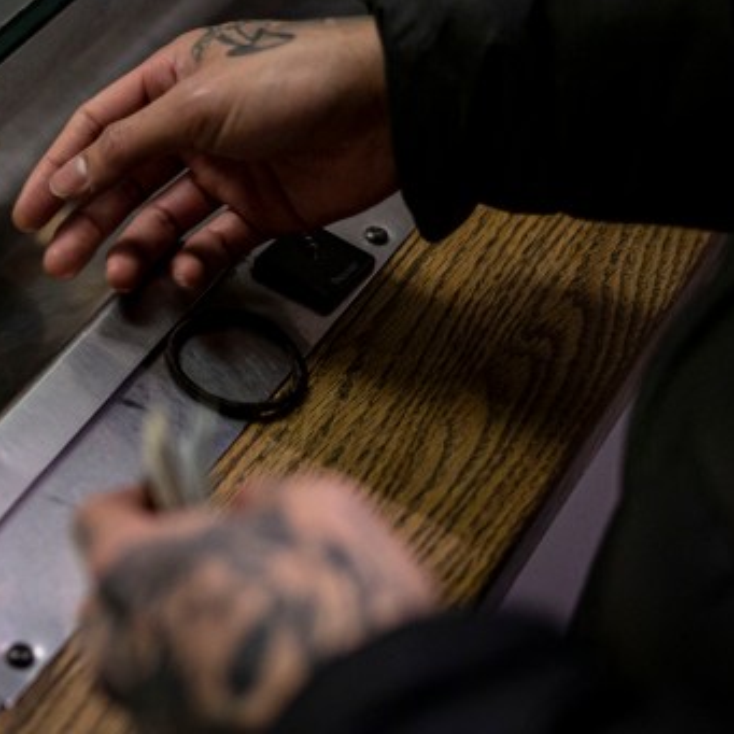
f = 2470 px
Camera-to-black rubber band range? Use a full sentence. The camera is separated from the black rubber band by 1.102 metres.
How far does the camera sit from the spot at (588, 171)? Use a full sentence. The image puts the spot at (588, 171) at a depth of 1.045 metres.
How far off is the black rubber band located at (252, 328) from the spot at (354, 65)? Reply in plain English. Straight-line distance, the spot at (354, 65) to the black rubber band located at (252, 328): 0.125 metres.
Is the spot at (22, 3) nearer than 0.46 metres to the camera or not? Nope
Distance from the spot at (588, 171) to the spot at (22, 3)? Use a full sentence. The spot at (588, 171) lies at a distance from the spot at (22, 3) of about 0.269 metres.
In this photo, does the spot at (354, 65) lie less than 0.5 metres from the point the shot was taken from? Nope
